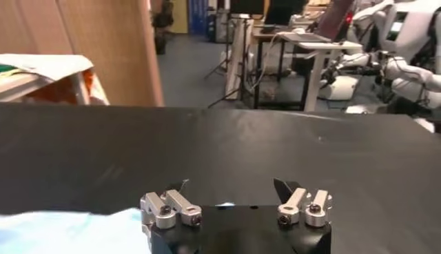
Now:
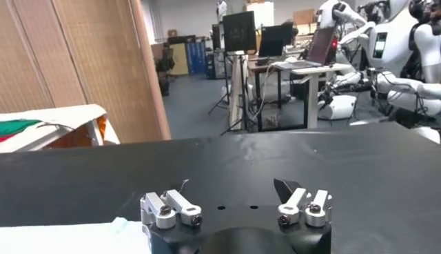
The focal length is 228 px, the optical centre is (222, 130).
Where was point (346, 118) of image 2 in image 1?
[344, 100]
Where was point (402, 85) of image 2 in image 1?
[412, 73]
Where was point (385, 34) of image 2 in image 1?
[405, 14]
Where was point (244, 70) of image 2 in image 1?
[248, 36]
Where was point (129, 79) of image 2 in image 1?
[122, 31]
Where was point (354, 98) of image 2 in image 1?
[355, 80]
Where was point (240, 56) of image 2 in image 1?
[245, 20]
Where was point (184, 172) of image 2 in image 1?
[171, 148]
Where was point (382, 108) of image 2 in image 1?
[383, 94]
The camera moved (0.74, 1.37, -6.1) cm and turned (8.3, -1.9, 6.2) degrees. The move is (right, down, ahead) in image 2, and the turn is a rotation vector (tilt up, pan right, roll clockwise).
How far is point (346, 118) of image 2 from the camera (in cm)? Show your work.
In image 1: (344, 100)
Lens distortion: small
Corrected for the turn = (344, 100) rotated by (-8.3, 1.9, -6.2) degrees = (350, 119)
Shift in x = 350 - 346 = 4 px, too small to triangulate
Estimated depth ≈ 269.6 cm
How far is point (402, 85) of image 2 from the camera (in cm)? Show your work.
In image 1: (412, 73)
Lens distortion: small
Corrected for the turn = (412, 73) rotated by (-8.3, 1.9, -6.2) degrees = (413, 86)
Shift in x = 413 - 402 = 11 px
Pixels from centre = 413 - 222 = 191 px
Depth = (focal length × move right - pixels from centre × move ahead) / shift = (228 × 0.74 - 191 × (-6.1)) / 11 = (168.72 - (-1165.1)) / 11 = 1333.82 / 11 = 121.3 cm
